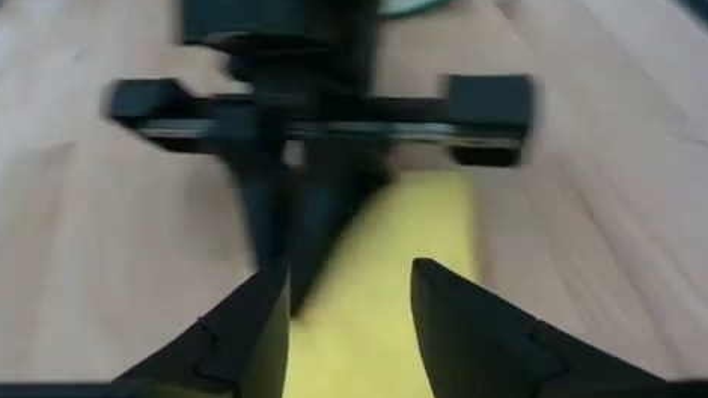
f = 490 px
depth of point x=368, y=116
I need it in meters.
0.196
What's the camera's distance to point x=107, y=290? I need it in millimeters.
230
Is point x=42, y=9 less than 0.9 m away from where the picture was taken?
Yes
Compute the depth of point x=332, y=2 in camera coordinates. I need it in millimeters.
169
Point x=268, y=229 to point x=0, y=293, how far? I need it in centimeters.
15.5
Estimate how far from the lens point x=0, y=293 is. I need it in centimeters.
23.5
